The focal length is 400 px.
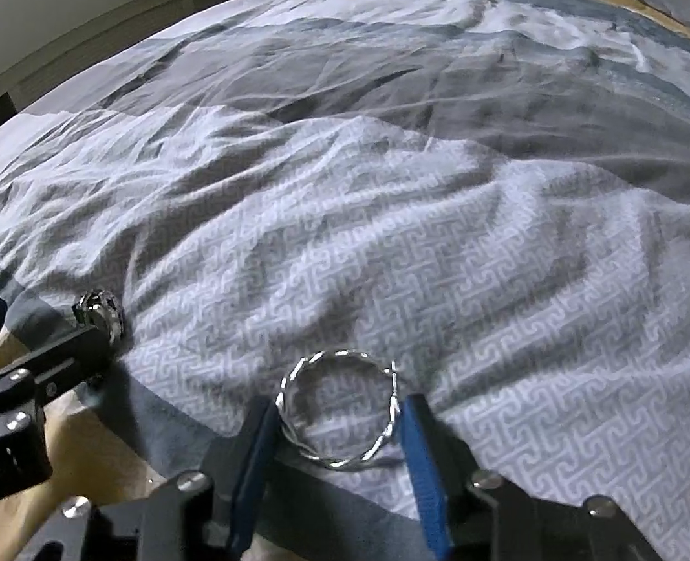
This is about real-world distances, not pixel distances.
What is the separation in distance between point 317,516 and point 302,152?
17.4 cm

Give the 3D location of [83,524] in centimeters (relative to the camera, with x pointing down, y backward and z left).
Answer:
(4.8, -5.5, 5.2)

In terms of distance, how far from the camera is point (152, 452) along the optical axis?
0.108m

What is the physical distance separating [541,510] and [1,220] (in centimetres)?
35.3

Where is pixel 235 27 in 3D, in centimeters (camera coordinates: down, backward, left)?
(-37.3, -48.2, 15.8)

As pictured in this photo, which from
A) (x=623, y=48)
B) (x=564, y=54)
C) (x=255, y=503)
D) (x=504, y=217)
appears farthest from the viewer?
(x=623, y=48)

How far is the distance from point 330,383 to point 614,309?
10.2 centimetres

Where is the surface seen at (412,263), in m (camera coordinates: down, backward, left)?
(-0.006, -0.142, -0.024)

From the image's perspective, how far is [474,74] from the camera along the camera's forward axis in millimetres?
257

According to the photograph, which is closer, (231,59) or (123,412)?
(123,412)

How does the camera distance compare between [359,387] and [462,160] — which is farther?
[462,160]

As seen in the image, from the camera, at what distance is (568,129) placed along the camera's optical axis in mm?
197

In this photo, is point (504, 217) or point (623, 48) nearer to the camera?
point (504, 217)

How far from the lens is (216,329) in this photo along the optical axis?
0.136m

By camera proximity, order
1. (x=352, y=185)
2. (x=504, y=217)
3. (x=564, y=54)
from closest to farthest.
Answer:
(x=504, y=217) < (x=352, y=185) < (x=564, y=54)

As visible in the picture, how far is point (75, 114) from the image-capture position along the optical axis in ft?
1.070

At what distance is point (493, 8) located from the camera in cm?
45.1

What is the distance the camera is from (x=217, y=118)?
0.249 m

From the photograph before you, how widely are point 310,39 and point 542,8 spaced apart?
1.503ft

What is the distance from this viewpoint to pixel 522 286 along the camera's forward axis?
129 mm

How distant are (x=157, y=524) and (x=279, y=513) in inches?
1.69

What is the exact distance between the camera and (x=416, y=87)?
0.248m

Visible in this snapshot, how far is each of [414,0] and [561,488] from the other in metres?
0.639
